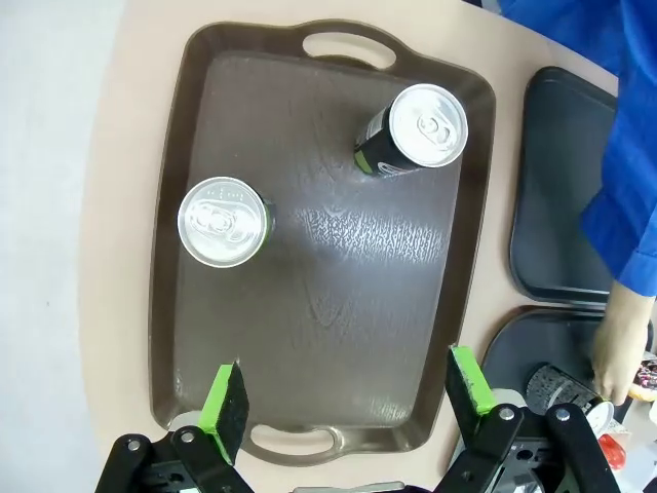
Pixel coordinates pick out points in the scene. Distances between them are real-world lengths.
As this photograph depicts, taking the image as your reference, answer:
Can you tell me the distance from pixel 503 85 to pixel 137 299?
0.423m

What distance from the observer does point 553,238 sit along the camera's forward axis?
1.180 ft

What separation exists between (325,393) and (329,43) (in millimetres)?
333

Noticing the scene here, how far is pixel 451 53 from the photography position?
31.8cm

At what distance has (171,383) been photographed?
13.09 inches

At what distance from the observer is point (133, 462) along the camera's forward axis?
0.076m

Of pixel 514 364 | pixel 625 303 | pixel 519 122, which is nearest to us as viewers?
pixel 625 303

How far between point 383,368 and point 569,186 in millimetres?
287

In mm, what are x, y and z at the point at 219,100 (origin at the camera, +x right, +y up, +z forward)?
(-97, 134, 300)

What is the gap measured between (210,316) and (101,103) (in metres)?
0.232

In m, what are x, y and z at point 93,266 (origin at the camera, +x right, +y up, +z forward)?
(-0.227, -0.014, 0.310)

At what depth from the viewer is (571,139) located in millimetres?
345

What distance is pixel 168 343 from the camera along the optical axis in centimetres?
32.2

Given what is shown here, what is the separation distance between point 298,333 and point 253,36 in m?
0.271

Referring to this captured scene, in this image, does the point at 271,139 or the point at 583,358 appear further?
the point at 583,358

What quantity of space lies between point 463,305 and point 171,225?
27.4 cm

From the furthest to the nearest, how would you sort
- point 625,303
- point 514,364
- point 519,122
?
point 514,364
point 519,122
point 625,303

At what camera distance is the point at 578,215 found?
0.360 metres

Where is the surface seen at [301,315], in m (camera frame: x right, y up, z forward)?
(-0.025, -0.059, 0.337)

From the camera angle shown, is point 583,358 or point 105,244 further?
point 583,358

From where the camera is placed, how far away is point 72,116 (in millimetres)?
285

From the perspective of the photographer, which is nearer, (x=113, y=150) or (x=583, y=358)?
(x=113, y=150)

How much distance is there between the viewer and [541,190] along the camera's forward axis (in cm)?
34.9
